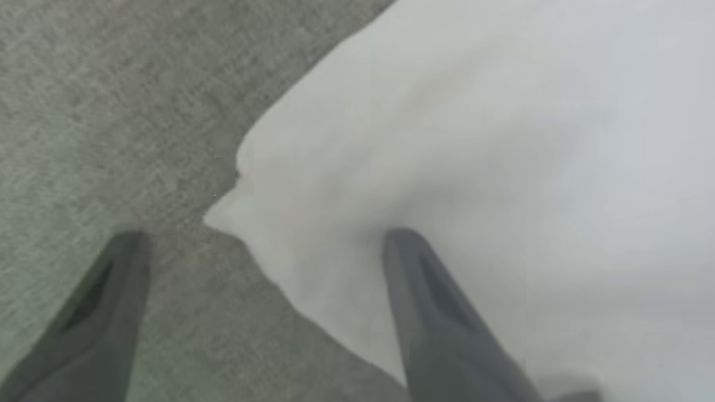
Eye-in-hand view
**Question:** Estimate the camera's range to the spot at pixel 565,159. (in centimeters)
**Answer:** About 10.9 cm.

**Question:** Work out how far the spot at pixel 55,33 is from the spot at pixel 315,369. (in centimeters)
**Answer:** About 7.5 cm, straight-line.

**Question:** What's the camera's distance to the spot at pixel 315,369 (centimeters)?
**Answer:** 10.4 cm or so.

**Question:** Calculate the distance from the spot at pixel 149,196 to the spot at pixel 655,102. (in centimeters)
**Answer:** Around 9.1 cm, point to point.

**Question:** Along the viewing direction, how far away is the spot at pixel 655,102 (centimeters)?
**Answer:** That's 11.0 cm.

